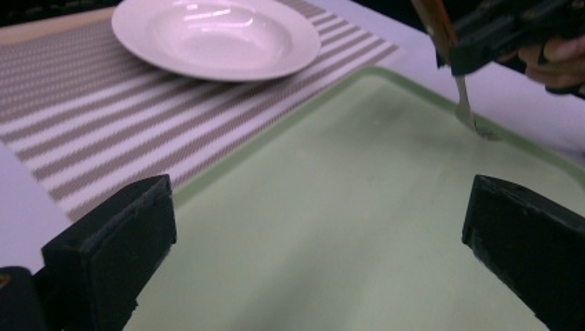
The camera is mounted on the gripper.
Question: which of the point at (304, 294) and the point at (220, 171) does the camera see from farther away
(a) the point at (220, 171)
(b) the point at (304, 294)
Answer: a

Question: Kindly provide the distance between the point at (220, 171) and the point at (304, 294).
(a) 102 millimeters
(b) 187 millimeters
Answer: a

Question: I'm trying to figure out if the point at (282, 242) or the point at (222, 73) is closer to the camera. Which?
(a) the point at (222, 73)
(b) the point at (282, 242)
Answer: b

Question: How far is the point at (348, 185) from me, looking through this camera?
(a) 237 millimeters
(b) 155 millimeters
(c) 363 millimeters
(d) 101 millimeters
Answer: a

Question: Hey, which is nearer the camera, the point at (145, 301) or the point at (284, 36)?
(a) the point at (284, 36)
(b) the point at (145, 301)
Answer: b

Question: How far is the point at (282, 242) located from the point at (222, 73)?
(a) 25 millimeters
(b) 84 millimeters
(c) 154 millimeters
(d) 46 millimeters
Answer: c

